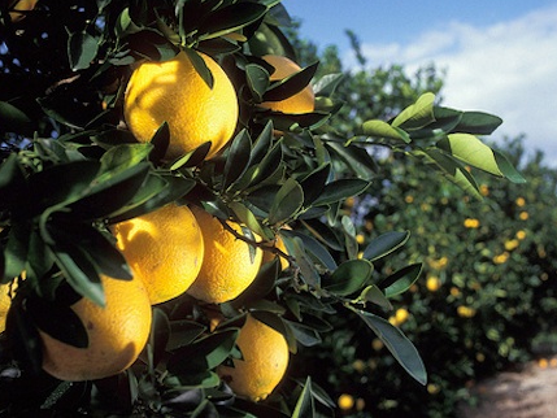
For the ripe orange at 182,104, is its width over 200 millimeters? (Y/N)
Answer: N
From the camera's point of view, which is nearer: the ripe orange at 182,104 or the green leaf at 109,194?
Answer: The green leaf
